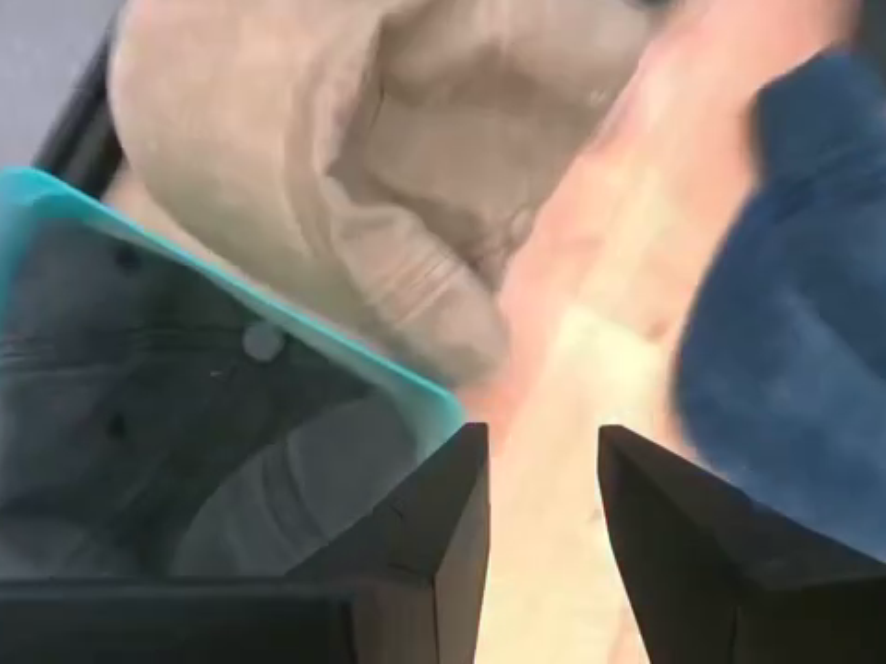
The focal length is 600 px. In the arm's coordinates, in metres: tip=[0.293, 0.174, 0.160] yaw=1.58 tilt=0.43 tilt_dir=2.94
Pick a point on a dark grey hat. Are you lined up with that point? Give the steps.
Dark grey hat: pixel (163, 443)
Where the gripper would land: (470, 405)
Error right in the picture ≈ -0.119 m
Error up in the picture ≈ -0.012 m
Picture right, in the arm's axes = (cos(yaw), sin(yaw)) = (cos(1.58), sin(1.58)) = (-0.009, 1.000)
Picture up, in the arm's axes = (-sin(yaw), cos(yaw)) = (-1.000, -0.009)
Move = error right · picture right + error up · picture up = -0.119 · (-0.009, 1.000) + (-0.012) · (-1.000, -0.009) = (0.013, -0.119) m
Target = tip + move = (0.293, 0.174) + (0.013, -0.119) = (0.306, 0.055) m
Length of the move = √(0.013² + (-0.119)²) = 0.120 m
Lined up (within 0.02 m)? 0.120 ≥ 0.02, so no
